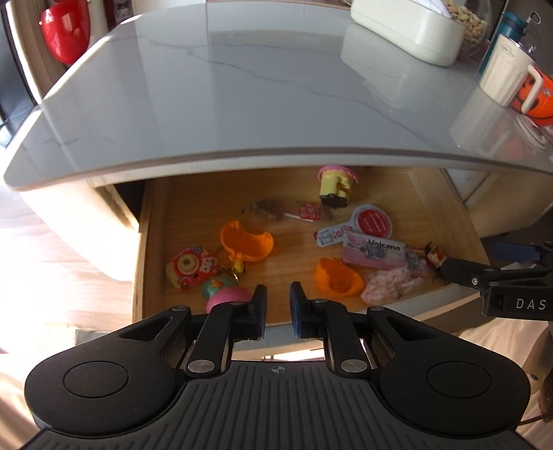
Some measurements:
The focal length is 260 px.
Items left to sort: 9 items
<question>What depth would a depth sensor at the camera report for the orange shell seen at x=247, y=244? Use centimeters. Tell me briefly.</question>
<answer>About 30.6cm from the camera.</answer>
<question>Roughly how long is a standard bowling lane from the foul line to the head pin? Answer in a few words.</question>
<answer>About 18 metres (60 feet).</answer>
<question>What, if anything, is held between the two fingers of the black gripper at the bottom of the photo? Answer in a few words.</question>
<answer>Nothing.</answer>
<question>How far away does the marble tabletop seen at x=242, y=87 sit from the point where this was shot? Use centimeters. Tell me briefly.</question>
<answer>Its depth is about 21.9cm.</answer>
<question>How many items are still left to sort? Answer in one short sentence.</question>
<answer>There are 9 items left to sort.</answer>
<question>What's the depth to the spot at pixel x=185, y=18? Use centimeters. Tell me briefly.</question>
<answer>Estimated at 36.3cm.</answer>
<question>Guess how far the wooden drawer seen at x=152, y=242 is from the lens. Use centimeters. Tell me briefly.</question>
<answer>I'd estimate 26.2cm.</answer>
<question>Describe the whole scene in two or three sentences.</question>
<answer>An open wooden drawer holding an assortment of small colourful items sits beneath a glossy grey tabletop. A black gripper reaches in from the bottom of the view, and another black gripper-like part is at the right. A white container and a white mug stand on or near the far right of the table.</answer>
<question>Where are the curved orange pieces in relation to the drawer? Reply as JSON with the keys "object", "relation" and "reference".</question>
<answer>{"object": "curved orange pieces", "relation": "in", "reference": "drawer"}</answer>
